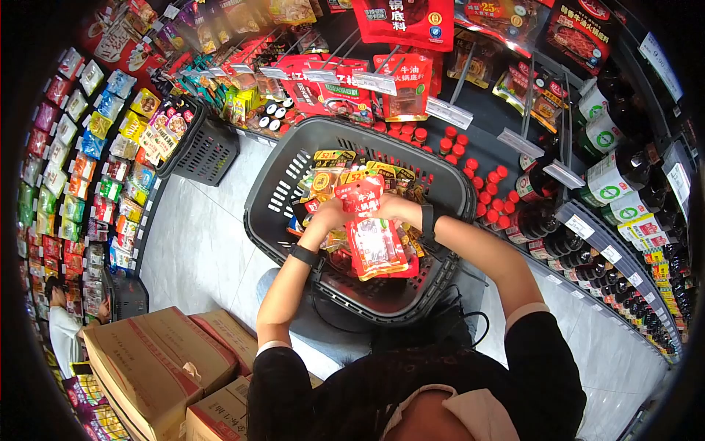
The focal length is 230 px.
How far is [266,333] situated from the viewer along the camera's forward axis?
1.058 ft

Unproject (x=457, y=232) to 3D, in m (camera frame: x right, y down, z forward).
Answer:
(0.159, 0.013, 0.352)

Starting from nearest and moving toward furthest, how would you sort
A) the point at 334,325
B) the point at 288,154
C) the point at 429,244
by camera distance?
the point at 429,244, the point at 334,325, the point at 288,154

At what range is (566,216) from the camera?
35.6cm

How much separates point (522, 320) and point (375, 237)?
0.385 m

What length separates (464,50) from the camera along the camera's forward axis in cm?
42.9

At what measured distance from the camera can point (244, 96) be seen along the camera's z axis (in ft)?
2.992

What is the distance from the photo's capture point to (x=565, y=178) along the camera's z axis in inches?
10.78

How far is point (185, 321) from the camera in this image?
0.669 meters

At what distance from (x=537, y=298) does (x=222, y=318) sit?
1.186 m

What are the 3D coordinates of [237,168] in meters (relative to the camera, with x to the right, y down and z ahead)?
(-0.708, -0.319, 1.127)

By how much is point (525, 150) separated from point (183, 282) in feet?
5.671

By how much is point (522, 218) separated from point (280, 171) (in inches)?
28.38

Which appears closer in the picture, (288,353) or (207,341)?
(288,353)

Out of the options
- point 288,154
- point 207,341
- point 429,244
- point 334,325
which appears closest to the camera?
point 429,244

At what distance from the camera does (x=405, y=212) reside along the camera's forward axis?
0.421 m

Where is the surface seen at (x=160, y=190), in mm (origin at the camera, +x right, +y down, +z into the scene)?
(-1580, -269, 1233)

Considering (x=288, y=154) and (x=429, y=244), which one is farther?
(x=288, y=154)

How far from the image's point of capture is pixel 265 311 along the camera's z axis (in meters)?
0.354

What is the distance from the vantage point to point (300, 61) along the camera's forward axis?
17.71 inches

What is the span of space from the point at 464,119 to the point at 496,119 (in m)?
0.537

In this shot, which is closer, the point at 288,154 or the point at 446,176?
the point at 446,176

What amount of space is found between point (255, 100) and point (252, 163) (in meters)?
0.352
